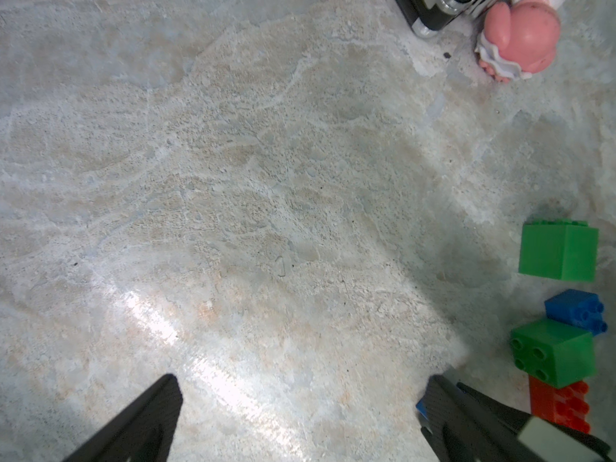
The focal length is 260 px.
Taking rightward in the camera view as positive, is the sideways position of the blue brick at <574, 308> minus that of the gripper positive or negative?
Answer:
positive
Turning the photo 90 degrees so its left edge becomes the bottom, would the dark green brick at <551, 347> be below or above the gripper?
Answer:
above
